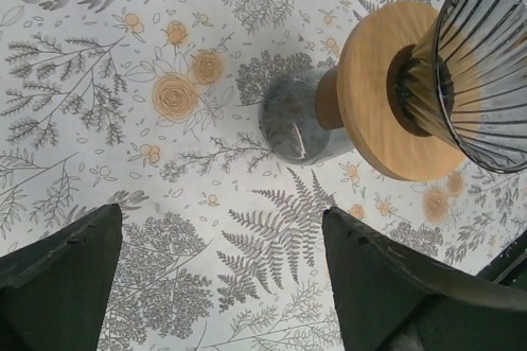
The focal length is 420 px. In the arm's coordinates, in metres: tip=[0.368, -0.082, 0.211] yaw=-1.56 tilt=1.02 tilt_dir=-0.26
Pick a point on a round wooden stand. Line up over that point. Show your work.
Round wooden stand: at (404, 154)
Spot straight below the gripper: (122, 207)
Gap right in the image ≈ 0.149 m
Gap up in the image ≈ 0.036 m
Image right, in the arm's axes = (cos(yaw), sin(yaw)) = (cos(-1.56), sin(-1.56)) = (0.011, -1.000)
Image up, in the arm's axes = (-sin(yaw), cos(yaw)) = (1.000, 0.011)
Move = gap right × image right + gap up × image up = 0.149 × (0.011, -1.000) + 0.036 × (1.000, 0.011) = (0.038, -0.149) m
Target = tip + move = (0.368, -0.082) + (0.038, -0.149) = (0.406, -0.231) m
Distance to move = √(0.038² + (-0.149)²) = 0.154 m
Lined up before moving (within 0.02 m)? 0.154 ≥ 0.02, so no
